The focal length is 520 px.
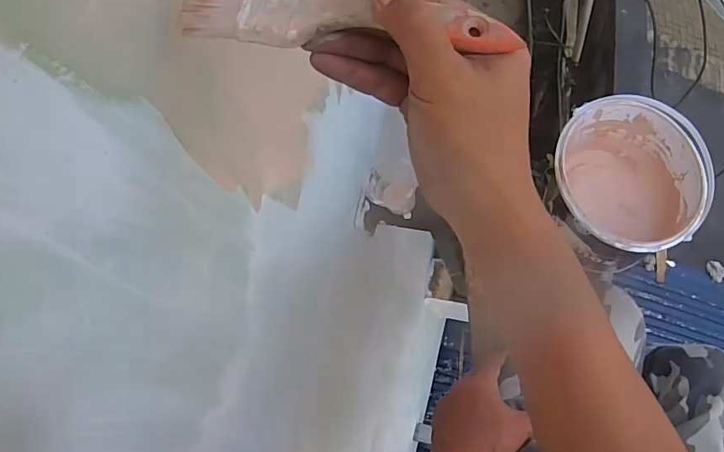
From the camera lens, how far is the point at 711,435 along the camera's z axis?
1.449ft

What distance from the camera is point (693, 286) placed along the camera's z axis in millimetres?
2140

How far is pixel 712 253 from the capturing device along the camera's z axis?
2.265 metres

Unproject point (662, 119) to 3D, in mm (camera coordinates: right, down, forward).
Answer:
(350, -149, 538)

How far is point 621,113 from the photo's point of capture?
56.6cm

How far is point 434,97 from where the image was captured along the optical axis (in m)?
0.228

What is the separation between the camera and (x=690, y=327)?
7.000ft

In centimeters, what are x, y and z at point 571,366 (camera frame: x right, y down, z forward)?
(10.3, 6.6, 23.2)

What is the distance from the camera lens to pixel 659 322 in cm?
212.5

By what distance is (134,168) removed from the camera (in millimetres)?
283

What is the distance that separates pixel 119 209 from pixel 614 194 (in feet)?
1.870

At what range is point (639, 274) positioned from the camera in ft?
7.523

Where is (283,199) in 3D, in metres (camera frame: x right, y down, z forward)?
(-0.076, -0.027, 0.507)
